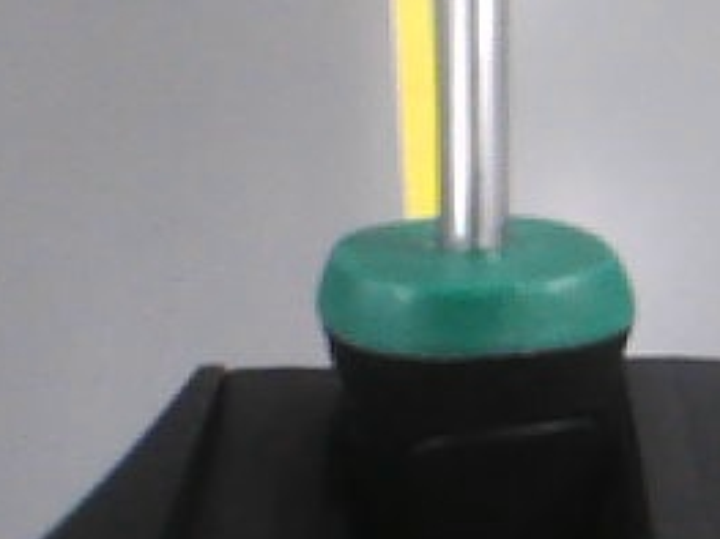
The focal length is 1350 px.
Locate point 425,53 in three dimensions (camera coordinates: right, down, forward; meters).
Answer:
(0.081, -0.272, 1.692)

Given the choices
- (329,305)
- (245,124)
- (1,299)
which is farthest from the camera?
(245,124)

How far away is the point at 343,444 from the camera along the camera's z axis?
101 mm

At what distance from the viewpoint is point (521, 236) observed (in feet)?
0.35

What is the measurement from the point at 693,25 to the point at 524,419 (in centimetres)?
180.2

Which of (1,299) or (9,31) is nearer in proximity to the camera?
(1,299)

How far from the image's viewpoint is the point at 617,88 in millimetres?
1715

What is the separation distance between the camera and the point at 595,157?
163.7 cm

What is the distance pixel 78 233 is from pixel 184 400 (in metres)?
1.42

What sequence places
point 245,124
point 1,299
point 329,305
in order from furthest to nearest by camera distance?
1. point 245,124
2. point 1,299
3. point 329,305

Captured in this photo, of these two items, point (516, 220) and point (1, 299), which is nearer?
point (516, 220)

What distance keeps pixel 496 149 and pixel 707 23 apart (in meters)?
1.81

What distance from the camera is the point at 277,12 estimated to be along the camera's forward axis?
1.74m

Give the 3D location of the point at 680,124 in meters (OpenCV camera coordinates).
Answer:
(0.406, -0.182, 1.686)

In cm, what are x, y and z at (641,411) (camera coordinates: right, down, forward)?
(2.0, 1.0, 9.8)

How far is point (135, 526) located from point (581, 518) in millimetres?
32

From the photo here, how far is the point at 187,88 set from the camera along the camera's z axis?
1641 mm

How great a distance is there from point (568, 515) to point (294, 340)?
1334 millimetres

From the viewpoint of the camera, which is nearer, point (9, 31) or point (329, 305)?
point (329, 305)

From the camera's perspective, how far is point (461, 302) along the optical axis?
0.10 meters

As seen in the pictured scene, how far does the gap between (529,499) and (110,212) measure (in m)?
1.45

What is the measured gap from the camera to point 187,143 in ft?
5.21

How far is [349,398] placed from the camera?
10.0cm
